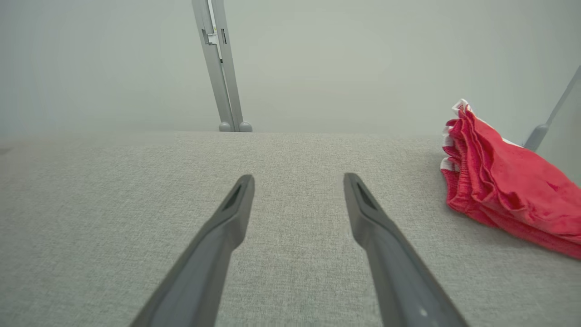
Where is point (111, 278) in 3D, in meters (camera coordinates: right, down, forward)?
(-0.143, 0.093, 0.173)

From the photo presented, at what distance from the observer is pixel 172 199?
9.59 inches

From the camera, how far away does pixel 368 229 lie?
79 mm

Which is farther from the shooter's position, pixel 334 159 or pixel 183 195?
pixel 334 159

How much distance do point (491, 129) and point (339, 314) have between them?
0.27 meters

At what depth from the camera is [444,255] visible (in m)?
0.18

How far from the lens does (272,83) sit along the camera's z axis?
2.141 ft

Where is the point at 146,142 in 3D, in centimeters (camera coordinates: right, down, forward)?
(-23.5, -3.2, 36.3)

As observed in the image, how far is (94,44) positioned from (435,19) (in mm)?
928

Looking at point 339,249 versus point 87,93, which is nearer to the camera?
point 339,249

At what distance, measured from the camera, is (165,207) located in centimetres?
23.3

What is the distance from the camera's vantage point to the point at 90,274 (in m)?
0.18

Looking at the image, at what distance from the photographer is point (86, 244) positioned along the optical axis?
19.8 cm

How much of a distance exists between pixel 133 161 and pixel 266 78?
0.44 m

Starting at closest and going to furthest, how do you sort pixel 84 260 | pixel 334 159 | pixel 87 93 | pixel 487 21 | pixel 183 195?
pixel 84 260, pixel 183 195, pixel 334 159, pixel 487 21, pixel 87 93

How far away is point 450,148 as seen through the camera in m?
0.27

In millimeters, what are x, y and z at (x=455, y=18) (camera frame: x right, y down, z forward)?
(404, -351, 527)

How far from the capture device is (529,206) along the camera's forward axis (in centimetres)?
16.4

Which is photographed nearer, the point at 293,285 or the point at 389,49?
the point at 293,285

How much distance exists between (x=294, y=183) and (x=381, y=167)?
0.381 ft

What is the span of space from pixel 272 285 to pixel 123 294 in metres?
0.11

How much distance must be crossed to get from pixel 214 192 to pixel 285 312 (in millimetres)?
145

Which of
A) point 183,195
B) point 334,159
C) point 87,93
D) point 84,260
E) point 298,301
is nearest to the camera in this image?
point 298,301
